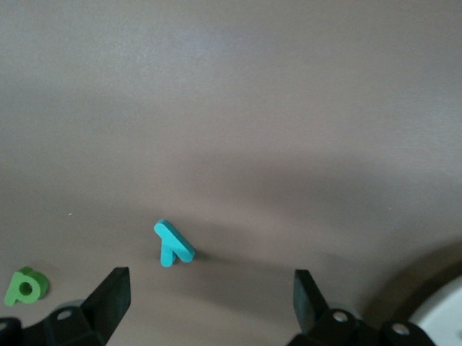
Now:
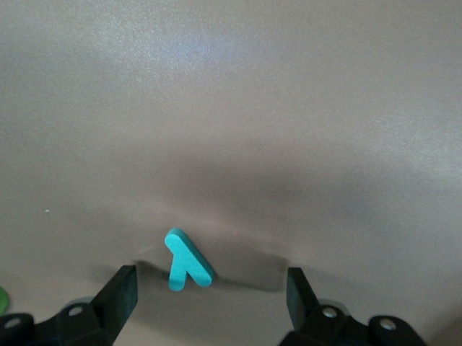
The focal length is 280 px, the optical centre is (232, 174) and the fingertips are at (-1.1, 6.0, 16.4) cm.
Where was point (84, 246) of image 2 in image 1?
[97, 237]
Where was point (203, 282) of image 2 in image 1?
[186, 258]
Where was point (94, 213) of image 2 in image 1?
[103, 212]
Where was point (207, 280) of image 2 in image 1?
[189, 257]
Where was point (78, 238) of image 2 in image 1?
[92, 231]
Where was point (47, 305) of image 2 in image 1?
[76, 286]
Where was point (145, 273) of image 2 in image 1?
[142, 252]
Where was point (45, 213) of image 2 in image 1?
[68, 216]
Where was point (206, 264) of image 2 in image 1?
[188, 245]
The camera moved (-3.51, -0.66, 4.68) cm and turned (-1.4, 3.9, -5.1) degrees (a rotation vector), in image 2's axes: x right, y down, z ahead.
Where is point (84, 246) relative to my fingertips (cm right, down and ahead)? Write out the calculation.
In image 1: (97, 237)
Lens distortion: small
With the camera's turn undone = (97, 237) rotated by (1.4, -3.9, 5.1) degrees = (68, 219)
Shift in y = 219 − 246 = -27 px
Pixels from centre = 219 − 174 = 45 px
Depth = (focal length × move down − pixels from centre × move ahead) / shift = (280 × (-0.66) − 45 × 4.68) / (-27) = (-184.8 − 210.6) / (-27) = -395.4 / (-27) = 14.6 cm
Right of the camera = (x − centre x) × depth / focal length = (84 − 232) × 14.6 / 280 = -7.7 cm
Down from the camera = (y − centre y) × depth / focal length = (246 − 174) × 14.6 / 280 = 3.8 cm
From the fingertips = (right, down, depth) − fingertips = (-7.7, 3.8, 14.6) − (-1.1, 6.0, 16.4) = (-6.6, -2.2, -1.8) cm
Between the fingers? no
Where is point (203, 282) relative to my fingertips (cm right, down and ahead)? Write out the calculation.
In image 1: (186, 258)
Lens distortion: small
With the camera's turn undone = (186, 258) rotated by (1.4, -3.9, 5.1) degrees = (159, 246)
Shift in x = 159 − 203 = -44 px
Pixels from centre = 159 − 232 = -73 px
Depth = (focal length × move right − pixels from centre × move ahead) / shift = (280 × (-3.51) − (-73) × 4.68) / (-44) = (-982.8 − (-341.64)) / (-44) = -641.16 / (-44) = 14.6 cm
Right of the camera = (x − centre x) × depth / focal length = (203 − 232) × 14.6 / 280 = -1.5 cm
Down from the camera = (y − centre y) × depth / focal length = (282 − 174) × 14.6 / 280 = 5.6 cm
From the fingertips = (right, down, depth) − fingertips = (-1.5, 5.6, 14.6) − (-1.1, 6.0, 16.4) = (-0.4, -0.4, -1.8) cm
Between the fingers? yes
